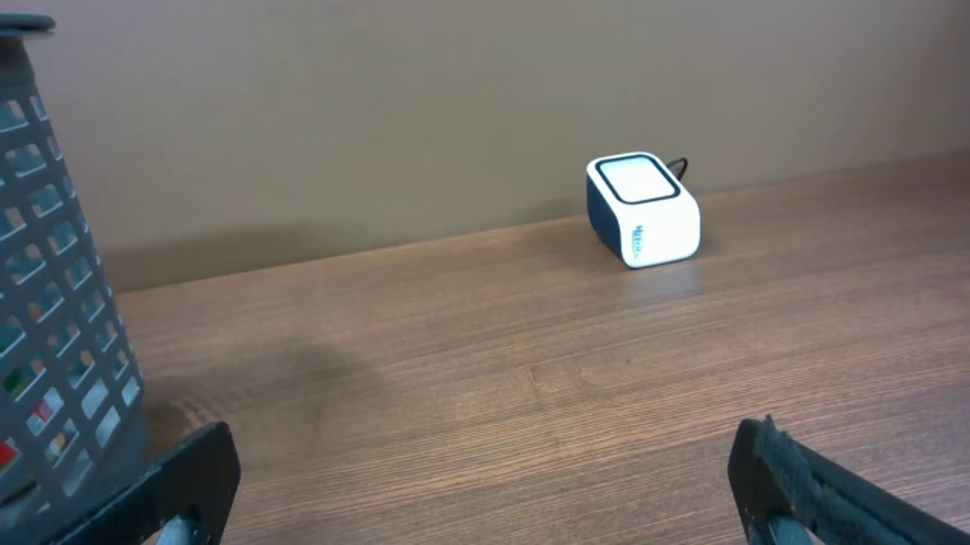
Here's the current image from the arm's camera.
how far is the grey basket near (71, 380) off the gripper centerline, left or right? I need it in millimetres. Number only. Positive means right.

-219

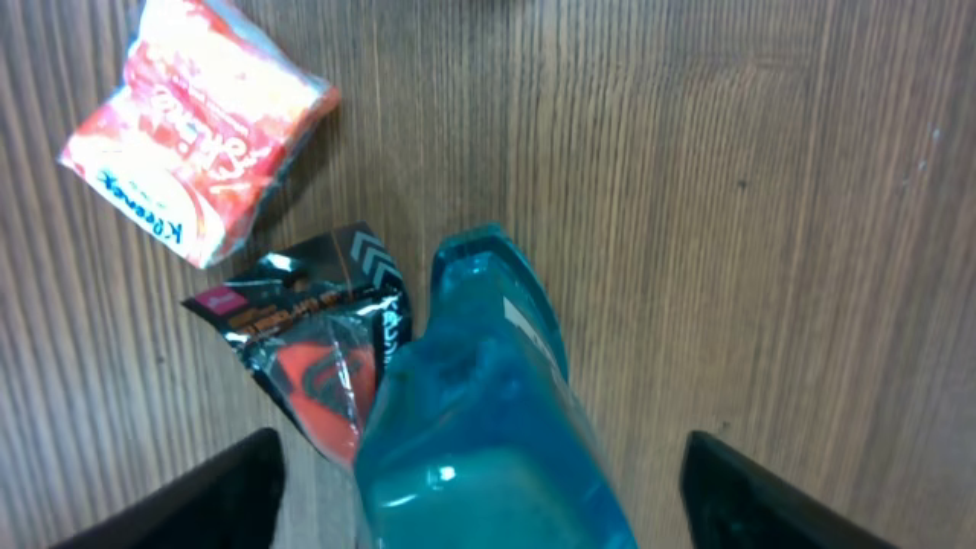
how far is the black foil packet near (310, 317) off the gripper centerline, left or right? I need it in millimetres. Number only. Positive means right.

-59

